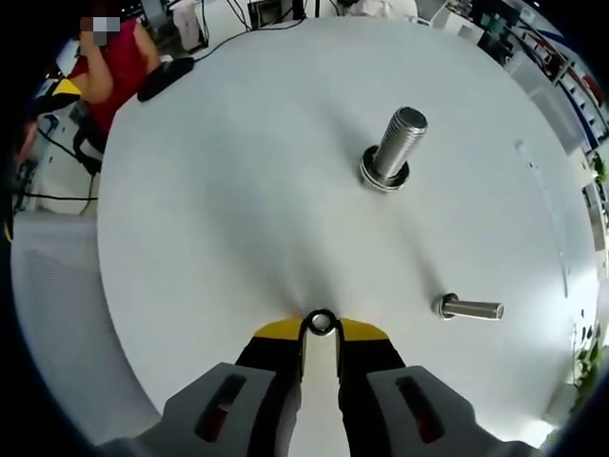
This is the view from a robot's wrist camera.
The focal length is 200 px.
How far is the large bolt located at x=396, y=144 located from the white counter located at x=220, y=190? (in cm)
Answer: 13.0 cm
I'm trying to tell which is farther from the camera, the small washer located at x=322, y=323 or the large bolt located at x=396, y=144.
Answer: The small washer
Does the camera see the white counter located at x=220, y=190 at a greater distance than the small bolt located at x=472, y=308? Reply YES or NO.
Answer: YES
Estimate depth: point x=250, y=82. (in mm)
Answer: 179 mm
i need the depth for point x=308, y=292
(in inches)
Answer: 5.1 in
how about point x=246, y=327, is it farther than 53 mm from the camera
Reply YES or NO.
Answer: YES
